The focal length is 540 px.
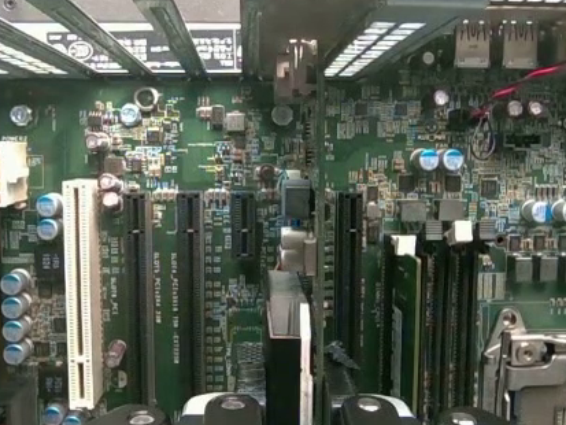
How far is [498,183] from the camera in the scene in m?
0.217

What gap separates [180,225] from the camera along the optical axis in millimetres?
208

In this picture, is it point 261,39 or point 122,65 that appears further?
point 122,65

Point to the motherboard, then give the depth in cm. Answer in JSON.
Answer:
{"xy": [241, 133], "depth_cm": 20.9}

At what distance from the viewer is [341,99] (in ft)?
0.689

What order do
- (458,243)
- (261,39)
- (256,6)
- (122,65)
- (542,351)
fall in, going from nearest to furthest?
(256,6), (261,39), (122,65), (458,243), (542,351)

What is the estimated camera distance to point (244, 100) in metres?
0.208

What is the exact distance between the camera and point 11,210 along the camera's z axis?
0.671 feet

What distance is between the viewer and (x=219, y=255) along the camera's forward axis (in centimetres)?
21.3

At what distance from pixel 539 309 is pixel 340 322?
8.3cm

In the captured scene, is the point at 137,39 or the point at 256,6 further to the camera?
the point at 137,39

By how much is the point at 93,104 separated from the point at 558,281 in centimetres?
19.9

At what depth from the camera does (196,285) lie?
8.33 inches

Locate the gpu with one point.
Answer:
[287,380]

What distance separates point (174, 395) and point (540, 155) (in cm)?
17.5

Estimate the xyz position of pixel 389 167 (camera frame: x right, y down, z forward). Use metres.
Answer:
(0.042, -0.018, 0.214)

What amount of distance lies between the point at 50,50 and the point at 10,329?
110mm

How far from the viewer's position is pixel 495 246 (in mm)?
220

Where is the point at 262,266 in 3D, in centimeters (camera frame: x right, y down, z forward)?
(-0.8, 2.1, 21.5)

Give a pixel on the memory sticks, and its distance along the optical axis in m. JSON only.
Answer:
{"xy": [409, 306], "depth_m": 0.204}
